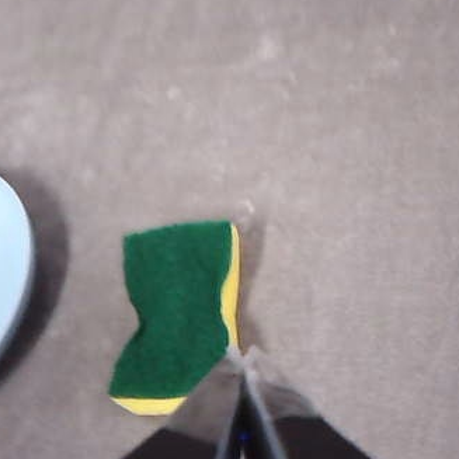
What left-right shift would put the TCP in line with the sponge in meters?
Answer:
left 0.034
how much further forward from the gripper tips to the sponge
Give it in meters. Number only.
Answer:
0.205
